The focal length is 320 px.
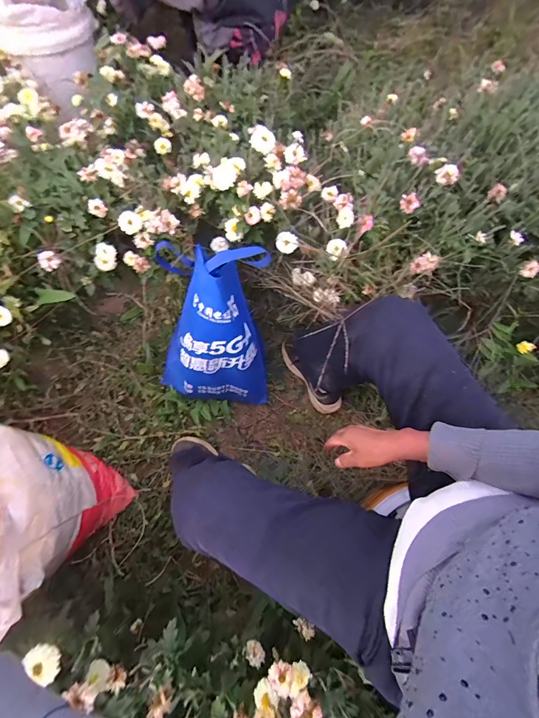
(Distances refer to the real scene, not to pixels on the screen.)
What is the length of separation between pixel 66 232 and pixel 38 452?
495 millimetres

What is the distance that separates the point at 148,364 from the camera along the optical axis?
92.8cm

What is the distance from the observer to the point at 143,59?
2.678ft

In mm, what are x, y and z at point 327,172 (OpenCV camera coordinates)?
(134, -429, 744)

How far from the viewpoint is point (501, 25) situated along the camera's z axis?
131.2 cm

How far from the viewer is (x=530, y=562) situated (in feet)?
0.82

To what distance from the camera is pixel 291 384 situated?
0.96 meters

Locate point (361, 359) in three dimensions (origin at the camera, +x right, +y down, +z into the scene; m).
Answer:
(0.156, 0.000, 0.551)

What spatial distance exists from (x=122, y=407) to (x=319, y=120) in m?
1.19

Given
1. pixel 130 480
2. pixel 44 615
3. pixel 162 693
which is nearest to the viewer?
pixel 162 693

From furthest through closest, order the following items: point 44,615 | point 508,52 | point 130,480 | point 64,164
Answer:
point 508,52
point 130,480
point 64,164
point 44,615

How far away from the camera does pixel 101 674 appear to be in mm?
512

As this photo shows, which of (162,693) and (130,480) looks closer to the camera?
(162,693)

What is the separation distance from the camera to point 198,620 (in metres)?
0.77

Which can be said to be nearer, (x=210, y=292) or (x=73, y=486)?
(x=210, y=292)

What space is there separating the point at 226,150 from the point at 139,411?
0.68 meters

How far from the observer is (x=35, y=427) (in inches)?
35.76

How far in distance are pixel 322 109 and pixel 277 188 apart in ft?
2.59

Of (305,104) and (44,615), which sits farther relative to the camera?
(305,104)

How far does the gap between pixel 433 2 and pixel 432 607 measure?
206.7 cm

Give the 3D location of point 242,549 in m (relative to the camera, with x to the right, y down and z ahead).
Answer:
(-0.038, 0.266, 0.451)

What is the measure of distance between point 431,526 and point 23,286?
930mm

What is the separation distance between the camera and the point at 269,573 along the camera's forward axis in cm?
44.4
